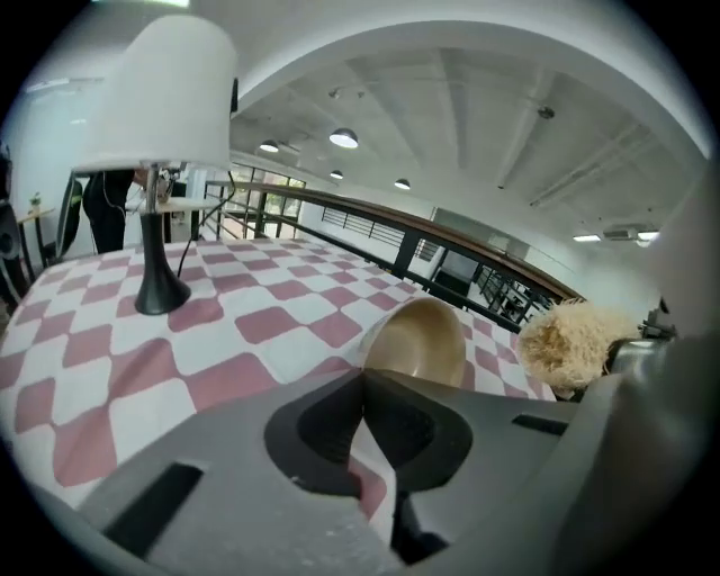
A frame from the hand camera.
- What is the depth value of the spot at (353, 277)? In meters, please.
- 0.505 m
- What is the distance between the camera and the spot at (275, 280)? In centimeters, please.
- 34.8 cm
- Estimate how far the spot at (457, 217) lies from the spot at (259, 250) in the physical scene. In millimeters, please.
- 7123 mm
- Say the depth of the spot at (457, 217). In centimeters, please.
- 576.7 cm
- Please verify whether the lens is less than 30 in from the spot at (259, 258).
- yes
